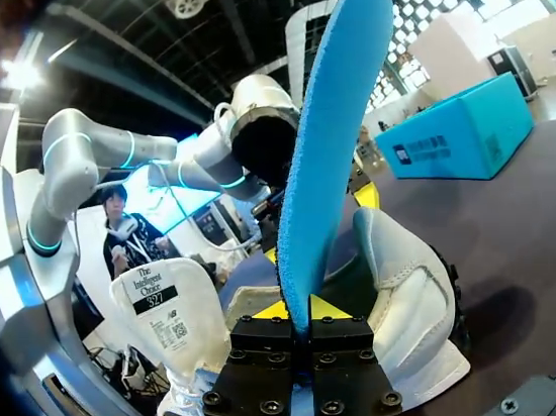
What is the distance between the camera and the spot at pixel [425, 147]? 1.2ft
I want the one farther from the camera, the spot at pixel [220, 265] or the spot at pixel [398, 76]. The spot at pixel [398, 76]
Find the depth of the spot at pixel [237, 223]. 15.0ft
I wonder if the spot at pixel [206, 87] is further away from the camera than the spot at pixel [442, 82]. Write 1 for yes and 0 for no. 1
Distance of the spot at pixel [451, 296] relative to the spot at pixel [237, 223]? 15.1ft
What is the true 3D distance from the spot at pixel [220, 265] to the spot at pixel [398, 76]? 25.1ft
